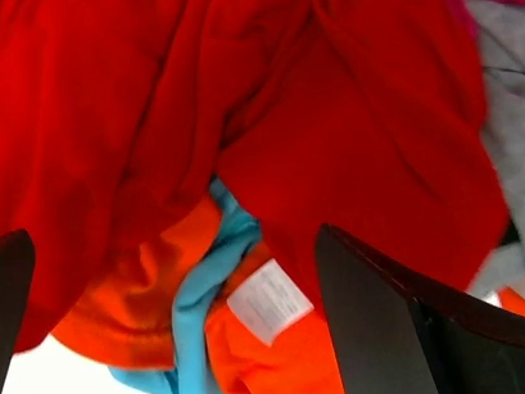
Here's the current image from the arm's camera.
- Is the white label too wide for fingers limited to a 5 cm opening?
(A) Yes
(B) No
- B
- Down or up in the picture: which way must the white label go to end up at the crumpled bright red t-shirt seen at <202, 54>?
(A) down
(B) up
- B
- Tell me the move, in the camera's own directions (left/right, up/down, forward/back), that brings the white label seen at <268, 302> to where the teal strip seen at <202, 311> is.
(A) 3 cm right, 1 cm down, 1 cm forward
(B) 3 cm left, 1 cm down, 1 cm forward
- B
